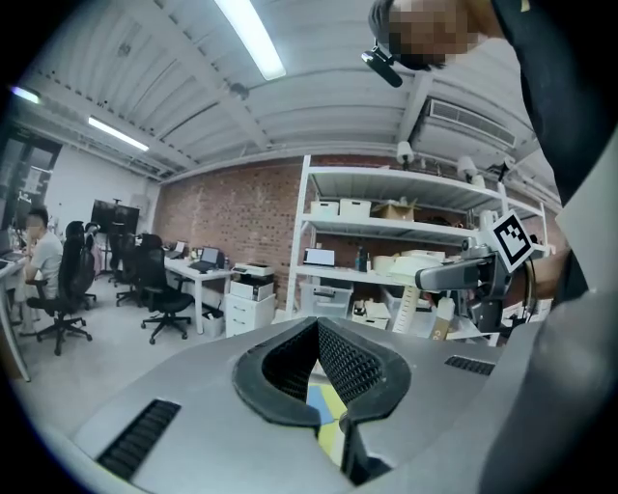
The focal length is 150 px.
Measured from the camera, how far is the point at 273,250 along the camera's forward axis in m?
1.906

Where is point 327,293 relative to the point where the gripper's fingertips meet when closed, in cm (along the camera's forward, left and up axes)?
(96.4, -10.4, -31.6)

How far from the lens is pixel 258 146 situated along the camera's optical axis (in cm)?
192.0

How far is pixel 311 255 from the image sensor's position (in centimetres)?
140.2

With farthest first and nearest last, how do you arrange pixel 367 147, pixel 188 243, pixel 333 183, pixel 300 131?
pixel 188 243
pixel 300 131
pixel 367 147
pixel 333 183

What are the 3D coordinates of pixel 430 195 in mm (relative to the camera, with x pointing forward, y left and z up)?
(1233, -1212, 519)

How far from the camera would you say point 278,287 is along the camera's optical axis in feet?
6.072

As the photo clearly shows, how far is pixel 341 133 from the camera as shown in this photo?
1.810 metres

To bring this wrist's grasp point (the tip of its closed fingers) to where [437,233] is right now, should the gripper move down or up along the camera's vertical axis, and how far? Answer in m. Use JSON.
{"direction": "up", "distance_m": 0.149}

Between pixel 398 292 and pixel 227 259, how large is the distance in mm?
2121

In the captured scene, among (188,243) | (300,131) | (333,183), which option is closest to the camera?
(333,183)

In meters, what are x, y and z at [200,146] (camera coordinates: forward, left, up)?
(2.038, 2.135, 1.885)

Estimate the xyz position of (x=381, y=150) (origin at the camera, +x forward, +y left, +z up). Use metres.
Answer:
(1.601, -0.894, 1.244)

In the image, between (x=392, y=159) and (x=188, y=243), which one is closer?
(x=392, y=159)

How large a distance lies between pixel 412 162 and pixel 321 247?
1692 millimetres

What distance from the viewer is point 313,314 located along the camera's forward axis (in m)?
1.153

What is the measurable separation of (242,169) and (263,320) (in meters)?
2.319

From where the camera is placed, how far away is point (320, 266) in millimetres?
1305

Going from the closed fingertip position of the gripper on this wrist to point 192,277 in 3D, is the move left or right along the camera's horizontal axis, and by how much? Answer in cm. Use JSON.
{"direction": "left", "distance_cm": 141.3}

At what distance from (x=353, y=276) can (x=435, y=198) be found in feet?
4.186

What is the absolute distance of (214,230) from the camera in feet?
7.102

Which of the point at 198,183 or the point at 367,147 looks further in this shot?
the point at 198,183

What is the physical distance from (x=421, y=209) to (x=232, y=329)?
8.457ft

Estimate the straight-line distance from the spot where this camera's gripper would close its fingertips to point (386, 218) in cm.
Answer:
119.3

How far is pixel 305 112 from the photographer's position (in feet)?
4.915

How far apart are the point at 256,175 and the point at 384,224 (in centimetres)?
201.5
